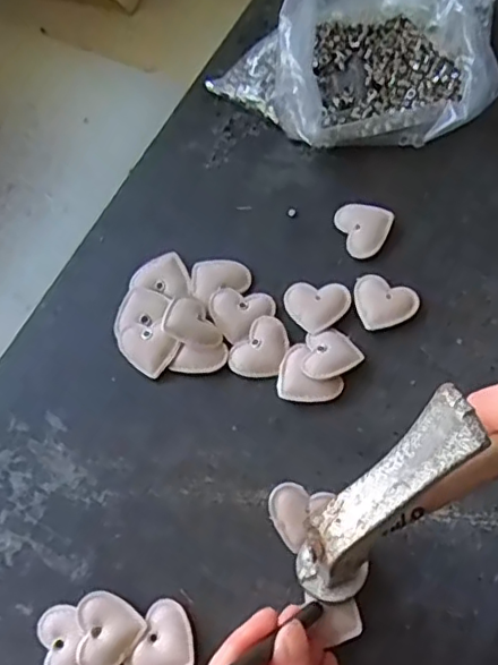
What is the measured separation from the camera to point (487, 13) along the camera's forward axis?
40.9cm

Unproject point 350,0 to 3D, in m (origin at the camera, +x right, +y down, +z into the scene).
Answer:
(0.061, -0.197, 0.408)

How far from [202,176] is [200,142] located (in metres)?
0.024

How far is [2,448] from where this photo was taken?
0.351m

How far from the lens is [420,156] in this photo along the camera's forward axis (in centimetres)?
38.7

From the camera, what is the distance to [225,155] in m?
0.407

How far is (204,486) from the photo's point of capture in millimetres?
327

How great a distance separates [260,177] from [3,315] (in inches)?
6.44

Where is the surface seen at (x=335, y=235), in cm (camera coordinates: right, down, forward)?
(4.9, -5.4, 37.3)

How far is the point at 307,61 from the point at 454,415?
10.65 inches

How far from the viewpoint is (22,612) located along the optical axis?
0.316 metres

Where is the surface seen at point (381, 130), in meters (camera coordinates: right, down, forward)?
(0.077, -0.115, 0.385)

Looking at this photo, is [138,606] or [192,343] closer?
[138,606]

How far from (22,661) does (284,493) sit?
140mm

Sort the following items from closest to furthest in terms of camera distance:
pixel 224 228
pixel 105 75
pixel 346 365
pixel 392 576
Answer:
pixel 392 576 → pixel 346 365 → pixel 224 228 → pixel 105 75

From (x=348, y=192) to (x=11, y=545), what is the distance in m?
0.253

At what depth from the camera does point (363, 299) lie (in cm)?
34.9

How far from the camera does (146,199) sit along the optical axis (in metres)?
0.404

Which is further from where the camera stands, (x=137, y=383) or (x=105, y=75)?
(x=105, y=75)

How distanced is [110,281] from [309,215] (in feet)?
0.382

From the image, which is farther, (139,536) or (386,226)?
(386,226)

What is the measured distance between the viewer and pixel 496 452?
26.1 cm

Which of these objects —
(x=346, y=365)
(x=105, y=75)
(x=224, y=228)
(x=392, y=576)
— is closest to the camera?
(x=392, y=576)
